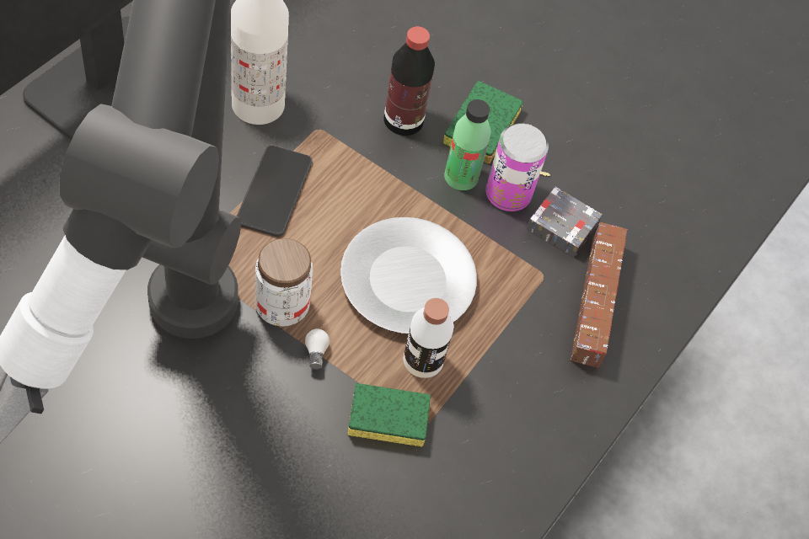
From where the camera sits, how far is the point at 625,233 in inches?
67.53

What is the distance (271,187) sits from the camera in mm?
1733

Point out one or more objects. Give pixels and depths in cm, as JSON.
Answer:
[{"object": "box", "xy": [599, 296], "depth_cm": 165.7}]

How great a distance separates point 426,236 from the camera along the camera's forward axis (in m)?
1.71

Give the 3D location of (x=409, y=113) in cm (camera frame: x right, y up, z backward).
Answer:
(0.8, 21.9, -177.4)

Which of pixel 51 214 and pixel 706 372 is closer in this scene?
pixel 51 214

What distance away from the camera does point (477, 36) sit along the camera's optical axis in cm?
193.3

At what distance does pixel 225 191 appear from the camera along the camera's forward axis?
5.679 ft

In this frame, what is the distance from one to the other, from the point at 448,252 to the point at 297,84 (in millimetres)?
356

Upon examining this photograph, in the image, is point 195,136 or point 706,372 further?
point 706,372

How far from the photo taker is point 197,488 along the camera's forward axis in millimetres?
1501

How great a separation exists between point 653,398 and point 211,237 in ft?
4.02

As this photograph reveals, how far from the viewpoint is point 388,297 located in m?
1.67

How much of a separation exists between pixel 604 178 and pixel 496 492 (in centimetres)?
51.7

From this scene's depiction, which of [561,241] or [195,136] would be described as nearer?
[195,136]

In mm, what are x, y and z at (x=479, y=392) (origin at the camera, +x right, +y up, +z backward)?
(96, -157, -1610)

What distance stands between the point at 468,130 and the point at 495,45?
30.1 centimetres

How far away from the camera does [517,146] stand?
167.3cm
